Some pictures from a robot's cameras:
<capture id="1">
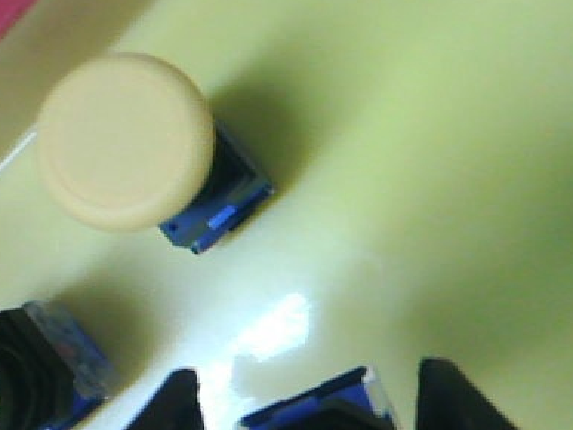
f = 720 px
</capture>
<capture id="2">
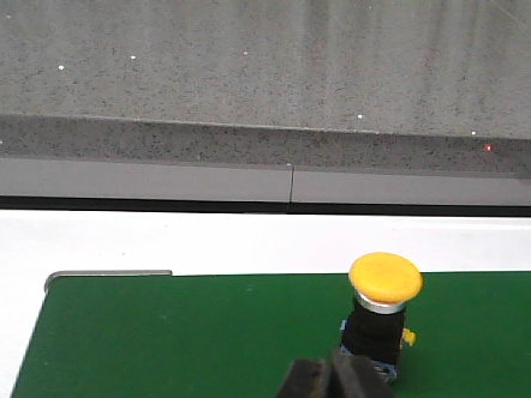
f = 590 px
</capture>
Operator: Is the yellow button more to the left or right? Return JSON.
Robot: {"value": "right"}
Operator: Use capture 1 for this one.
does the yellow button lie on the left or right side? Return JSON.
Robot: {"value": "left"}
